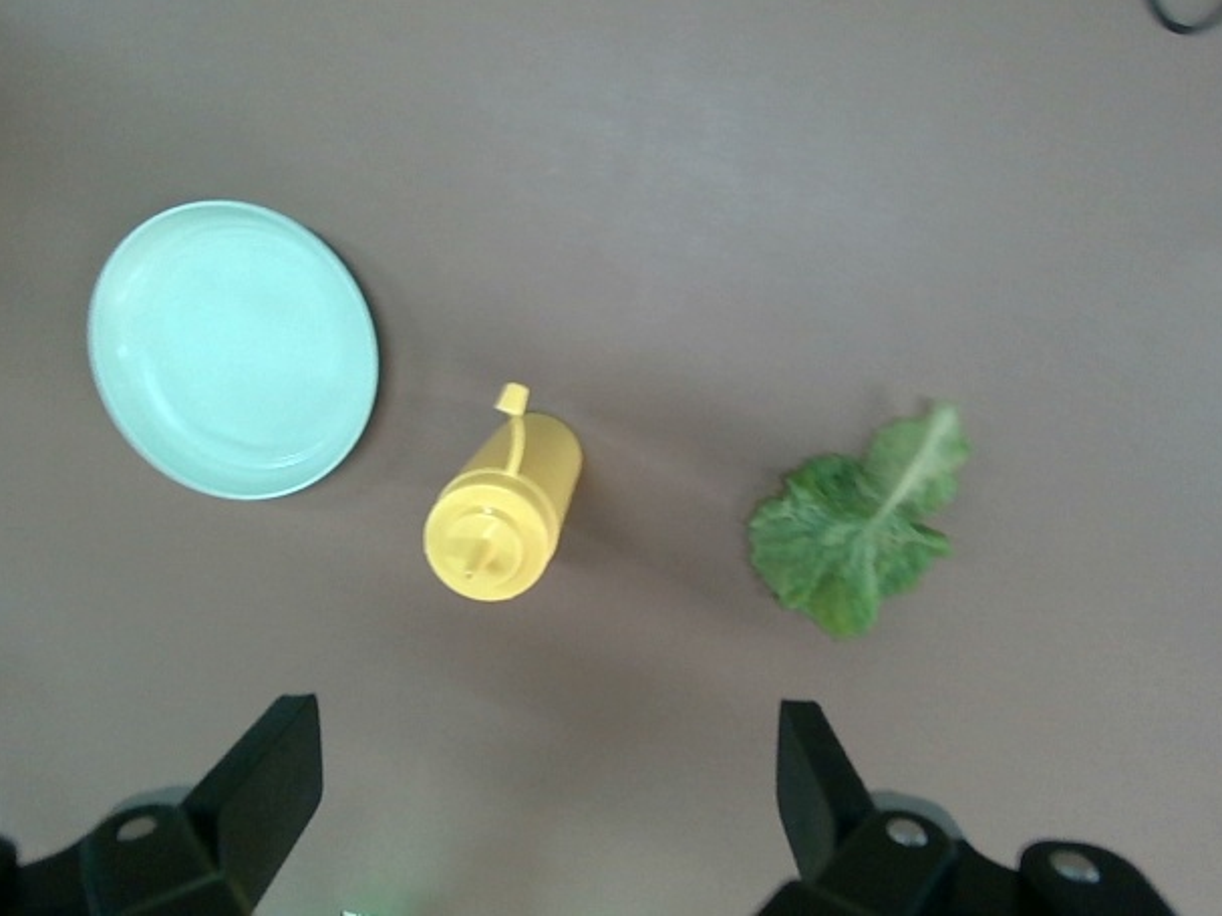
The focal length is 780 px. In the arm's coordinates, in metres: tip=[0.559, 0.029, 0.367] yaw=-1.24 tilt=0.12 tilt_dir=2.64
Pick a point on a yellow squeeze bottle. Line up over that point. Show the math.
Yellow squeeze bottle: at (500, 524)
Going straight down, the gripper lands at: (636, 417)
Offset right in the picture ≈ -0.056 m
Offset up in the picture ≈ -0.021 m
Picture right, in the arm's axes = (cos(yaw), sin(yaw)) = (cos(-1.24), sin(-1.24)) = (0.325, -0.946)
Picture up, in the arm's axes = (-sin(yaw), cos(yaw)) = (0.946, 0.325)
Move = offset right · picture right + offset up · picture up = -0.056 · (0.325, -0.946) + (-0.021) · (0.946, 0.325) = (-0.038, 0.046) m
Goal = tip + move = (0.559, 0.029) + (-0.038, 0.046) = (0.521, 0.075) m
Distance to move = √((-0.038)² + 0.046²) = 0.060 m
Lined up to begin with (within 0.02 m)? 0.060 ≥ 0.02, so no
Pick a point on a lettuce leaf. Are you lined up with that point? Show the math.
Lettuce leaf: at (856, 530)
Going straight down, the gripper lands at: (636, 417)
Offset right in the picture ≈ 0.145 m
Offset up in the picture ≈ -0.073 m
Picture right, in the arm's axes = (cos(yaw), sin(yaw)) = (cos(-1.24), sin(-1.24)) = (0.325, -0.946)
Picture up, in the arm's axes = (-sin(yaw), cos(yaw)) = (0.946, 0.325)
Move = offset right · picture right + offset up · picture up = 0.145 · (0.325, -0.946) + (-0.073) · (0.946, 0.325) = (-0.022, -0.161) m
Goal = tip + move = (0.559, 0.029) + (-0.022, -0.161) = (0.537, -0.132) m
Distance to move = √((-0.022)² + (-0.161)²) = 0.162 m
Lined up (within 0.02 m)? 0.162 ≥ 0.02, so no
